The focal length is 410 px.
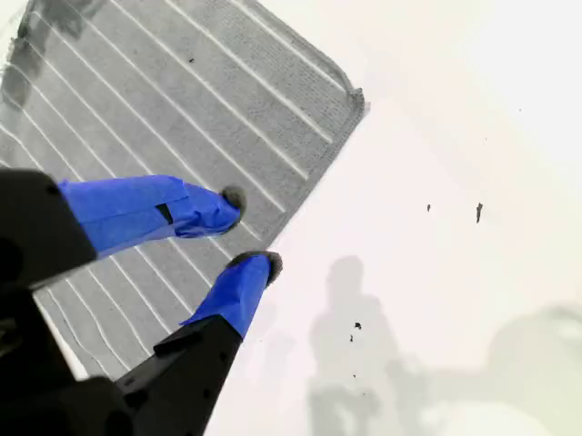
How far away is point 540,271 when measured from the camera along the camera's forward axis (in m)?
0.185

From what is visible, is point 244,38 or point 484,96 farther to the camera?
point 244,38

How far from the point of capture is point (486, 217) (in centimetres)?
19.5

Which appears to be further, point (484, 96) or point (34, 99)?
point (34, 99)

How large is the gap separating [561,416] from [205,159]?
0.793ft

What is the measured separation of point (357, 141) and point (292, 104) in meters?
0.050

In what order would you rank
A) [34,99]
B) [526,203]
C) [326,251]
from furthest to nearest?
[34,99] → [326,251] → [526,203]

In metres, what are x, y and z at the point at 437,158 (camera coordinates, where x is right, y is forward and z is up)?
(0.071, 0.206, 0.030)

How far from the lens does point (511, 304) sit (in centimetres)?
19.1

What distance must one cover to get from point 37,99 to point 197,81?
0.637ft

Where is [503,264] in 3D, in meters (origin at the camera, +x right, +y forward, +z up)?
(0.097, 0.192, -0.022)

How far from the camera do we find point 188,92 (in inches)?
11.31

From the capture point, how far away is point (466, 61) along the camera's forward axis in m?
0.198

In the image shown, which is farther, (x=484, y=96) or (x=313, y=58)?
(x=313, y=58)

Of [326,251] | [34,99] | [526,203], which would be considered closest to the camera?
[526,203]

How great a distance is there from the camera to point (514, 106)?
0.616ft

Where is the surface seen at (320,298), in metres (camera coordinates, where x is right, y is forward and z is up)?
(0.015, 0.240, -0.047)

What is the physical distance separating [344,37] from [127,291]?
24.2 centimetres

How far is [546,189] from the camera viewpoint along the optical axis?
18.2 cm

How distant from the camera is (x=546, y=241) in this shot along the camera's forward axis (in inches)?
7.21

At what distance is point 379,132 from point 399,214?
0.150 feet

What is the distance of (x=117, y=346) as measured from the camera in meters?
0.331

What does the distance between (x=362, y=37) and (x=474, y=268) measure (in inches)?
5.31
